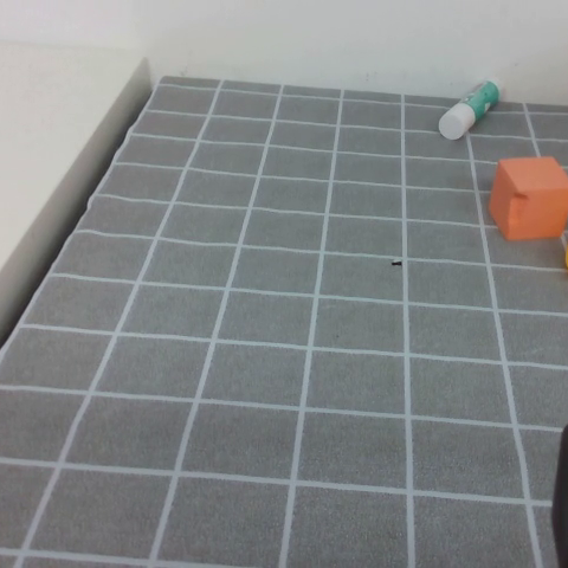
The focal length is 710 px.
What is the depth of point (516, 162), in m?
0.442
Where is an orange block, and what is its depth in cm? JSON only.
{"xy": [533, 189], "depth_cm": 42.1}
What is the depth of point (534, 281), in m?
0.415
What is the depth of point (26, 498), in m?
0.296
